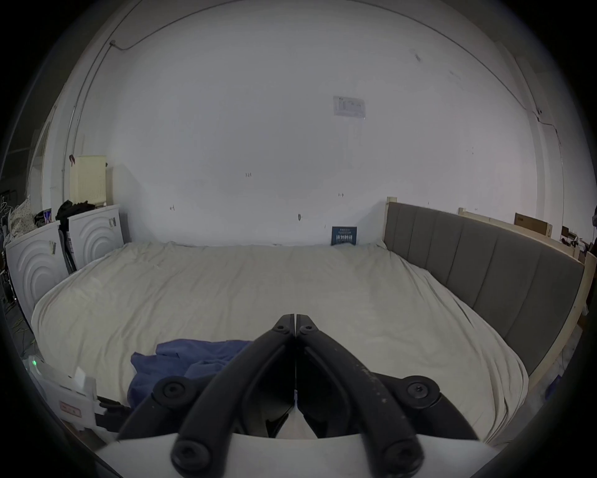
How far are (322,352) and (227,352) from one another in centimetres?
36.5

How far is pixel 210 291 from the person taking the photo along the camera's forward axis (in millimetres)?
558

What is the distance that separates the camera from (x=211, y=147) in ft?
3.320

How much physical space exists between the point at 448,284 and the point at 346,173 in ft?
2.881

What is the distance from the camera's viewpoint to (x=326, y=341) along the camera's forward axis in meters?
0.075

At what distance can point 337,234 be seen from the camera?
1.184 metres

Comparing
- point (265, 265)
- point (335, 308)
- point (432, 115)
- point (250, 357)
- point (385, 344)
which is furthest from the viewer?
point (432, 115)

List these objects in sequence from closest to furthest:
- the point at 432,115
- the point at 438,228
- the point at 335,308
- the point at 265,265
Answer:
the point at 335,308
the point at 438,228
the point at 265,265
the point at 432,115

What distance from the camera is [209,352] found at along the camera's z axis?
0.307 metres

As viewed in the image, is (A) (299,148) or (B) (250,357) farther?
(A) (299,148)

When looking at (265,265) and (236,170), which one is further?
(236,170)

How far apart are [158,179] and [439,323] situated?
1.804 meters

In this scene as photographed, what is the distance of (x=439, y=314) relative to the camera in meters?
0.397

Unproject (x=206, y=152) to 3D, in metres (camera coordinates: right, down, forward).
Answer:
(-0.640, -0.603, 1.017)

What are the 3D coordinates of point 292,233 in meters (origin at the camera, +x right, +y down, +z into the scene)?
(-0.041, -0.040, 1.179)

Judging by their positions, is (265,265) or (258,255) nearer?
(265,265)

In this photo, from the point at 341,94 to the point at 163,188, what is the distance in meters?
1.482

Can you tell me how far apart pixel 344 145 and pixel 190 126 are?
1.111m

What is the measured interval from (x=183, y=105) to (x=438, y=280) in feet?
6.192

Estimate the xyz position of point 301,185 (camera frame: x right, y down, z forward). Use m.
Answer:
(0.018, -0.348, 1.098)

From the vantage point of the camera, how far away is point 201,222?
1146 mm

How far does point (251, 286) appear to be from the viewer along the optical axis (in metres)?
0.614

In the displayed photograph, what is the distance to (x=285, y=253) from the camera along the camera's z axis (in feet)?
3.167
